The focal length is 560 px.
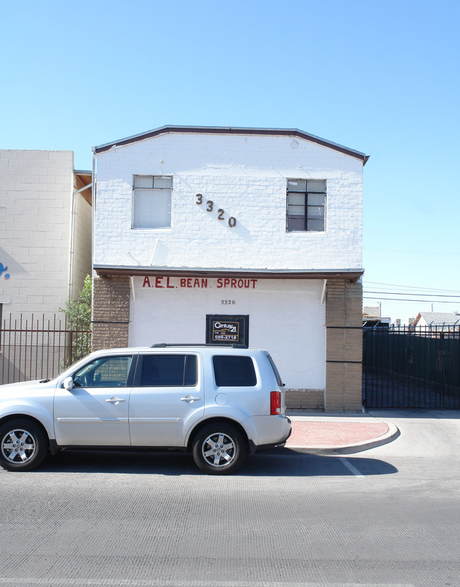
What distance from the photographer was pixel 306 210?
13.2 meters

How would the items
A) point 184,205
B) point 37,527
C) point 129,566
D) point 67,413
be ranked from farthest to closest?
point 184,205
point 67,413
point 37,527
point 129,566

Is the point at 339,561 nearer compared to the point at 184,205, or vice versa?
the point at 339,561

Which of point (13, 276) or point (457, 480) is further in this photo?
point (13, 276)

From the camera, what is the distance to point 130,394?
764 centimetres

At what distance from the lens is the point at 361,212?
1315 centimetres

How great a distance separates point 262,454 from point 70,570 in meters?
5.13

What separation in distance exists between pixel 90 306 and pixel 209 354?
24.4ft

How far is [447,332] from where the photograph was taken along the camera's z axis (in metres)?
14.5

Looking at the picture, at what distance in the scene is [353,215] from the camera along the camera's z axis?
13156 mm

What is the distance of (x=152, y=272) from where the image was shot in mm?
12516

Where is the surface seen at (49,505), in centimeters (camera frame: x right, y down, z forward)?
(-198, 232, 612)

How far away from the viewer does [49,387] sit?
775cm

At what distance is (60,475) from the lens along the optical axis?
7504 millimetres

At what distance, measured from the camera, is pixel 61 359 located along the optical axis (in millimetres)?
14672

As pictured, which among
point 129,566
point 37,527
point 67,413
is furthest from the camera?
point 67,413

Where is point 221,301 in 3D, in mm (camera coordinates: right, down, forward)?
(-208, 200, 13156)

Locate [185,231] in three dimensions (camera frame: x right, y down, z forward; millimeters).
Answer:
(-1048, -1453, 13039)

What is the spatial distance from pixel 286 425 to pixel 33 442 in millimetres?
3480

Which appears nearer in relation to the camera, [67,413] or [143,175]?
[67,413]

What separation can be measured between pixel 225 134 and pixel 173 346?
681cm

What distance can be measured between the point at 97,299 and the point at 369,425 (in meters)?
6.67

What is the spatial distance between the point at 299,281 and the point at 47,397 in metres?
7.12
